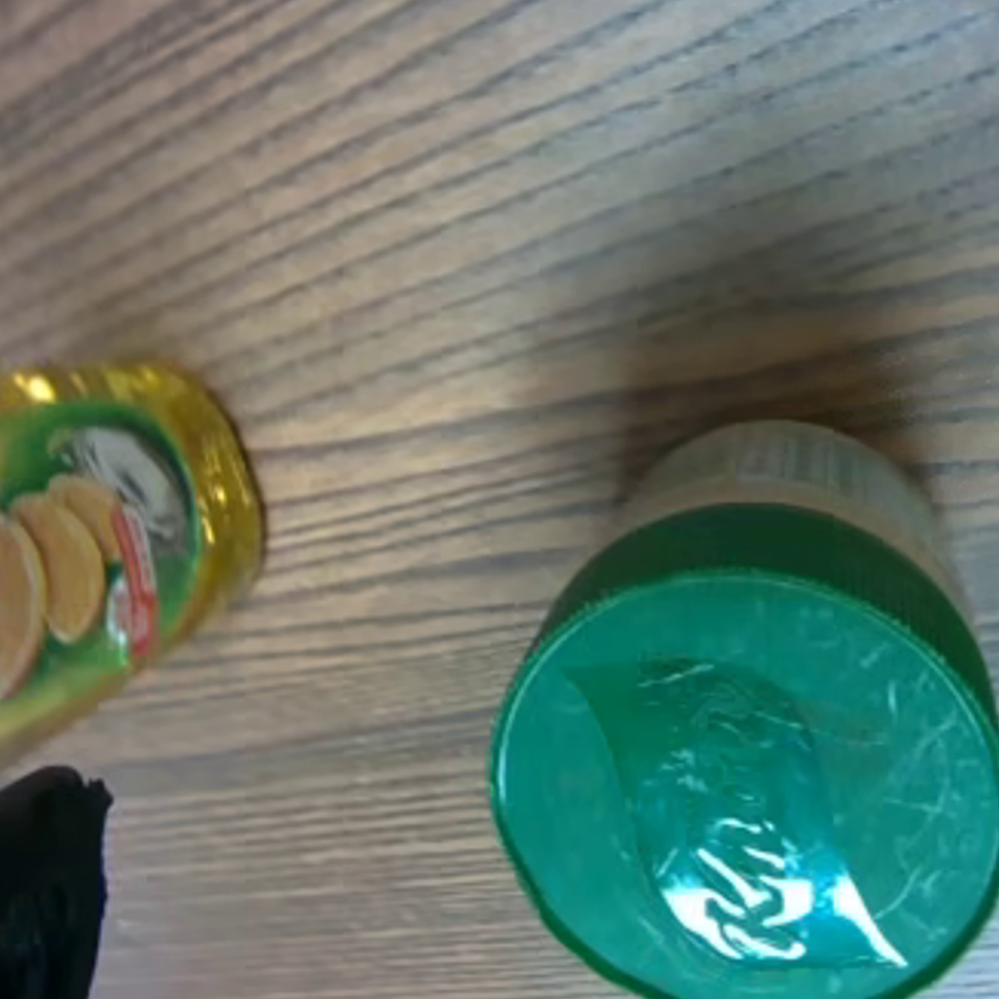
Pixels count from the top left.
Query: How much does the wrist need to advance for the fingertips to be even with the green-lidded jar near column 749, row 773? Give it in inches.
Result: 0.9 in
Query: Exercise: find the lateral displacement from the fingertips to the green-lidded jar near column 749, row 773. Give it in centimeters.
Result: right 1.5 cm
